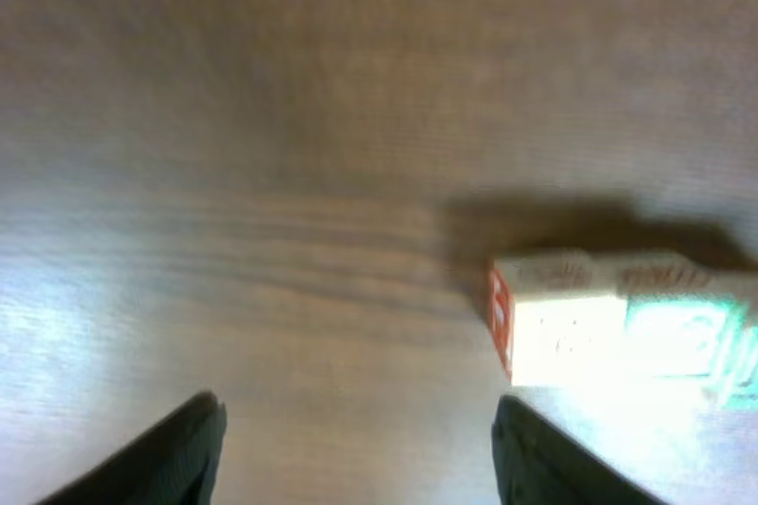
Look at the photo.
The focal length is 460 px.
Lateral shift needed to align the end effector with the green-printed block @ [696, 344]? Reply in plain English.
=> 0.096m right, more or less.
How far forward, along the gripper's axis, is the green-printed block @ [696, 344] from the tips of the jaws? Reply in plain English.
=> 0.033m along the approach axis.
